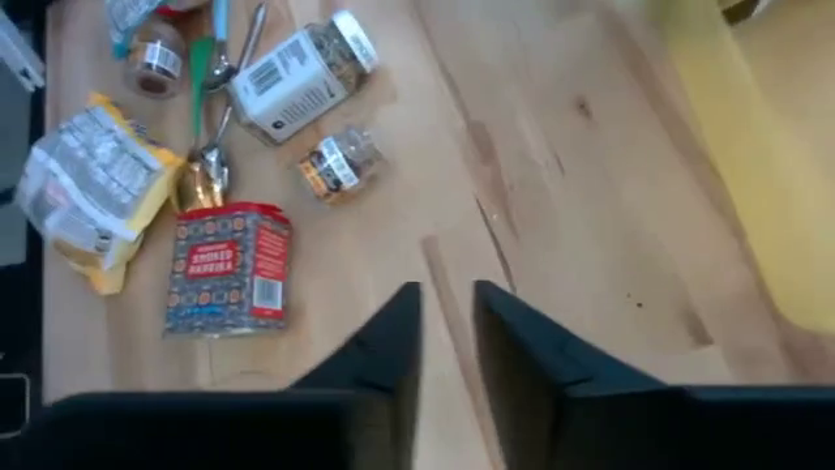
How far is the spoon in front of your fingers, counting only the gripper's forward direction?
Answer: approximately 220mm
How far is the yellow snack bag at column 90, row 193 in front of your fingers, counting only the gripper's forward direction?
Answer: approximately 206mm
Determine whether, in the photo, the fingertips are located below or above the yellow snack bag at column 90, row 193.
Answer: below
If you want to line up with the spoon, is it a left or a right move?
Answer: left
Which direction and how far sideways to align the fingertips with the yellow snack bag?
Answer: left 252mm
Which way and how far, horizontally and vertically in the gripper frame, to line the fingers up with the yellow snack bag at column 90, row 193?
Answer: left 252mm; down 27mm
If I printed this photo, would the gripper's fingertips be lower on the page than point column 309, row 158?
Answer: yes
